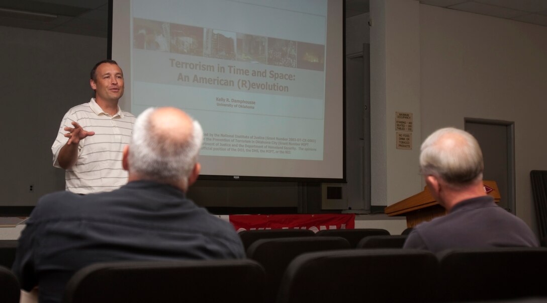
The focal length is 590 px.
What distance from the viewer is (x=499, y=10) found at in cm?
713

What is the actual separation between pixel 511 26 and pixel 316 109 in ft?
11.3

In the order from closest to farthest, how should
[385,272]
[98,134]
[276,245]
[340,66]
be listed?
1. [385,272]
2. [276,245]
3. [98,134]
4. [340,66]

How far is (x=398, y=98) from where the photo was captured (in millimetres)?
6566

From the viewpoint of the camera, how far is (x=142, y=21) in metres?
4.83

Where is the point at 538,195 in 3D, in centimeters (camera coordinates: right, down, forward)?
(332, 55, 742)

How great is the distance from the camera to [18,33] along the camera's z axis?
8586mm

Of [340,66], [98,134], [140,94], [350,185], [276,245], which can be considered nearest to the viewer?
[276,245]

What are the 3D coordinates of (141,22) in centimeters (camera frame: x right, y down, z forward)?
(-108, -105, 483)

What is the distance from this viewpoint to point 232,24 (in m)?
5.33

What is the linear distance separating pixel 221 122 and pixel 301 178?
944 millimetres

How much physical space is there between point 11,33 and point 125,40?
4659 mm

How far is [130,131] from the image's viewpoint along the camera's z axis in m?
3.57

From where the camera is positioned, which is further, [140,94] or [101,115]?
[140,94]

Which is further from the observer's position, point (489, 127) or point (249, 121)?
point (489, 127)

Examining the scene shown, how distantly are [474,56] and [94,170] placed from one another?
537cm

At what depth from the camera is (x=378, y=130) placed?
655 centimetres

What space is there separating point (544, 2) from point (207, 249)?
659cm

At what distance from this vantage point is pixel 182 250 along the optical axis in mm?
1294

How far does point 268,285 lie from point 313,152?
3781 mm

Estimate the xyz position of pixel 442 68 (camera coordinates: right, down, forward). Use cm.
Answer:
(201, -99, 704)

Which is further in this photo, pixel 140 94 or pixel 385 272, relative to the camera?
pixel 140 94

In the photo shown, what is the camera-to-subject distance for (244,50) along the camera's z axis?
17.6 ft
